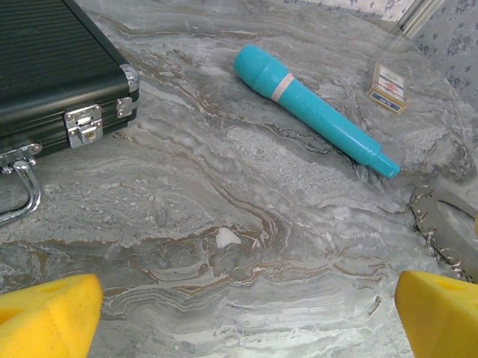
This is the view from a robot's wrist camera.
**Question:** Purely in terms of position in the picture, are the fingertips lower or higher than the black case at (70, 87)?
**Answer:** Lower

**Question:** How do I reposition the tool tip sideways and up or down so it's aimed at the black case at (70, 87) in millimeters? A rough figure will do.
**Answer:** 123 millimetres left; 42 millimetres up

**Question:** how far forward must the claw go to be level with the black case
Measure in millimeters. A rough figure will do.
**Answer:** Roughly 141 millimetres

